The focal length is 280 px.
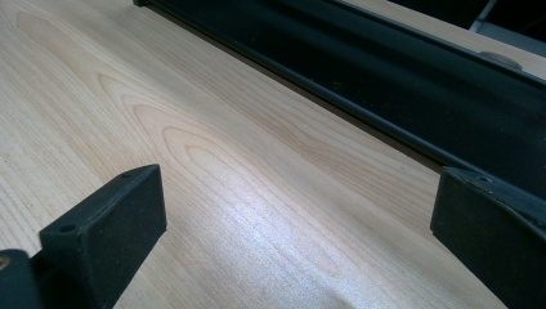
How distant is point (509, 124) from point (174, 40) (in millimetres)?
322

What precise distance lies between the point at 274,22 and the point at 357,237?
0.26 m

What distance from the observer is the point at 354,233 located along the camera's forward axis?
162 millimetres

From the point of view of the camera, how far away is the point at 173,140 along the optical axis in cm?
19.6

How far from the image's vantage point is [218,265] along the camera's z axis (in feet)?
0.46

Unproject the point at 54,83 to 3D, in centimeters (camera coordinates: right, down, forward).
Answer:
(-17.6, -5.8, 22.4)

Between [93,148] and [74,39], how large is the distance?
16.1 centimetres

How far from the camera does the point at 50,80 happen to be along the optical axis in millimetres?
226

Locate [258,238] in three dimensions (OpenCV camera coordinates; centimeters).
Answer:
(-0.8, 4.6, 15.4)

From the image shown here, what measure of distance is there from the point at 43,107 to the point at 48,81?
34 millimetres

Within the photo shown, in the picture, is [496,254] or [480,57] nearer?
[496,254]

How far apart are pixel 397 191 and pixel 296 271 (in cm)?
9.1

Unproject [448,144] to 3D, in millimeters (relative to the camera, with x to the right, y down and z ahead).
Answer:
(130, -7, 206)

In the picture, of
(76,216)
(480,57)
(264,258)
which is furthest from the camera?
(480,57)

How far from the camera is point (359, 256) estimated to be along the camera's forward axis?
15.3 cm

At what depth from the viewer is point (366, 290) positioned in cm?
14.1

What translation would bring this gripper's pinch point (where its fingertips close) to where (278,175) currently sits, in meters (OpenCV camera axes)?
(-0.005, 0.008, 0.073)

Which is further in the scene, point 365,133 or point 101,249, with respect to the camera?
point 365,133

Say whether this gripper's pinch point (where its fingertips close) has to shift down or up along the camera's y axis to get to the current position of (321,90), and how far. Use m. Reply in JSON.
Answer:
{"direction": "up", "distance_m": 0.061}

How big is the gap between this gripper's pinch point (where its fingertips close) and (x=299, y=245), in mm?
61

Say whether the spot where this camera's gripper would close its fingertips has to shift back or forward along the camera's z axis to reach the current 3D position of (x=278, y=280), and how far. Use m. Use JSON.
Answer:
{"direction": "forward", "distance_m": 0.028}

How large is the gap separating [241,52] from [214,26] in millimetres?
51

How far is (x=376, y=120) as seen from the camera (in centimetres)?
21.7

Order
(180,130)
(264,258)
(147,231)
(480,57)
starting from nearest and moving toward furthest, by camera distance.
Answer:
(147,231) < (264,258) < (180,130) < (480,57)

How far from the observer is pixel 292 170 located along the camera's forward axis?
19.0 centimetres

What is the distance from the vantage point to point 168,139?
0.644ft

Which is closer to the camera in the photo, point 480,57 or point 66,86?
point 66,86
